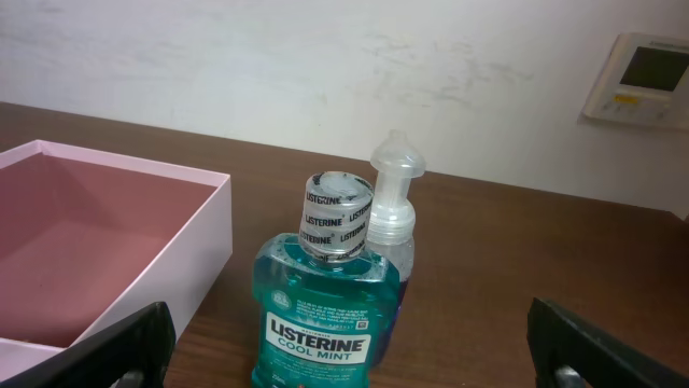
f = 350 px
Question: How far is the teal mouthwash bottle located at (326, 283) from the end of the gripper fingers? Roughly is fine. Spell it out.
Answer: seven centimetres

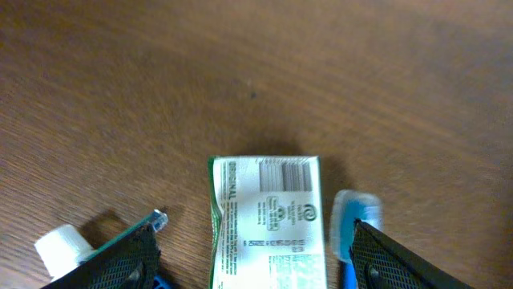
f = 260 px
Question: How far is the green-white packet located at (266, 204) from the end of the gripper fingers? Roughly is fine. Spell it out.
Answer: three centimetres

